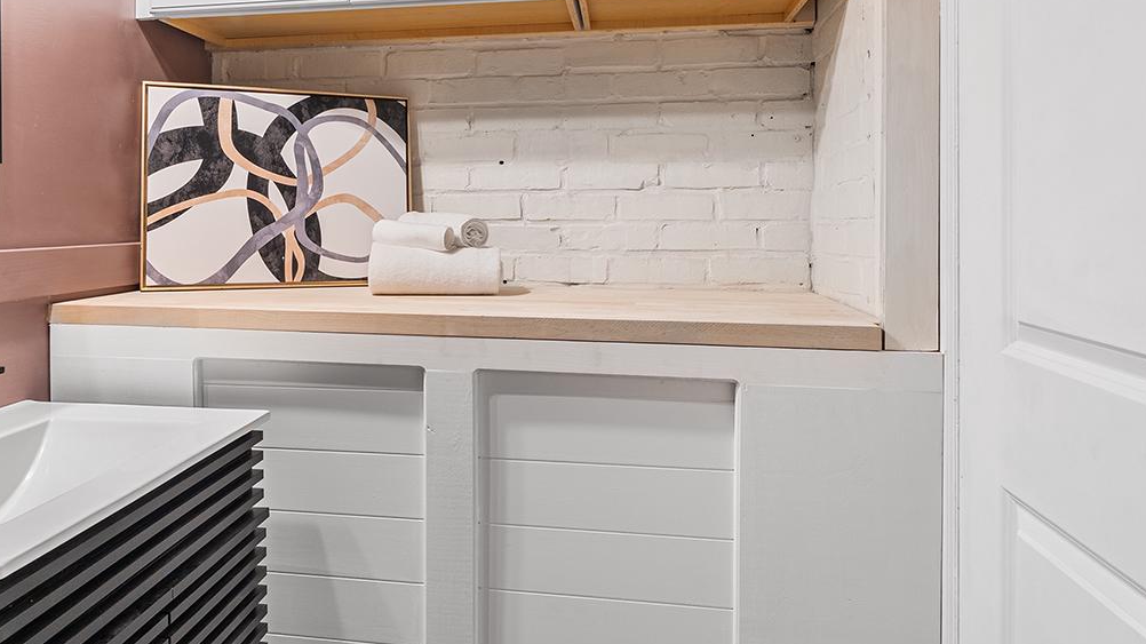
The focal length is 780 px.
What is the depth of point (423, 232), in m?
1.67
